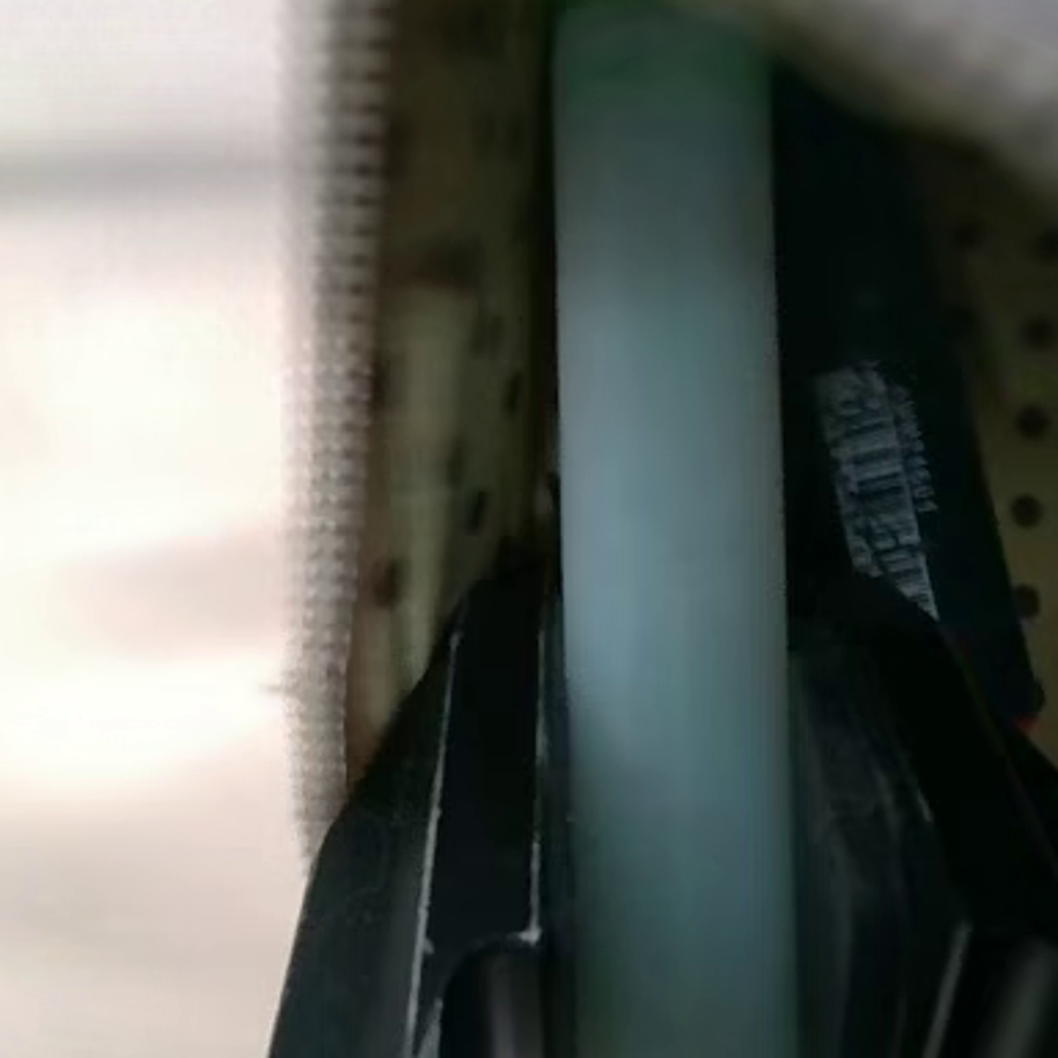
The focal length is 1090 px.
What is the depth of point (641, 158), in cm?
7.2
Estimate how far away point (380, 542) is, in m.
0.075
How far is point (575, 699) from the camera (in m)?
0.072
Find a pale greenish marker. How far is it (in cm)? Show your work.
Pixel: (671, 520)
Endpoints: (565, 555), (782, 549)
Span in pixels = √((782 - 565)² + (555 - 549)²) = 217 px
Physical span ≈ 1.5 cm
Depth = focal length × physical span / span in pixels = 1090 × 1.5 / 217 = 7.5 cm
